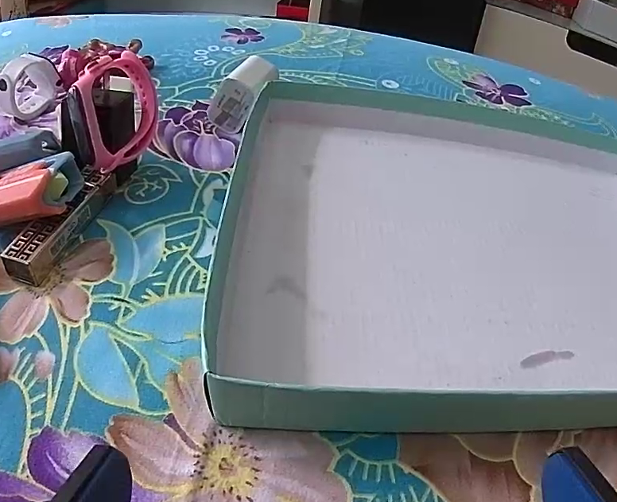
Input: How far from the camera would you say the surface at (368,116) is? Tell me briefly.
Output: 33.1 centimetres or so.
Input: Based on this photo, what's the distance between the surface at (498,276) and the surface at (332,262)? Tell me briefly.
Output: Looks like 8.5 centimetres.
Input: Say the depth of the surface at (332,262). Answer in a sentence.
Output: The camera is 23.2 centimetres from the surface at (332,262).
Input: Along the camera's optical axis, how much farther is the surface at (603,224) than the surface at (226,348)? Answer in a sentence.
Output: The surface at (603,224) is 9.5 centimetres farther back.
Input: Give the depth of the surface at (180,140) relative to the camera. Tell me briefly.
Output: 31.6 centimetres.
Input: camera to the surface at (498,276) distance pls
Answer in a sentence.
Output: That's 23.5 centimetres.
